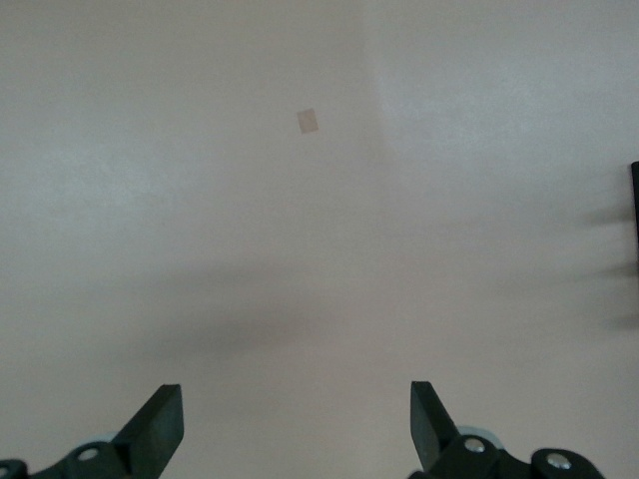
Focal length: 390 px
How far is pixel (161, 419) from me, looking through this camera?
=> ~13.0 cm
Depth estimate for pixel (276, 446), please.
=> ~59.5 cm
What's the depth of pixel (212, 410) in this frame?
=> ~59.3 cm
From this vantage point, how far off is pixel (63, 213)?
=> ~56.2 cm
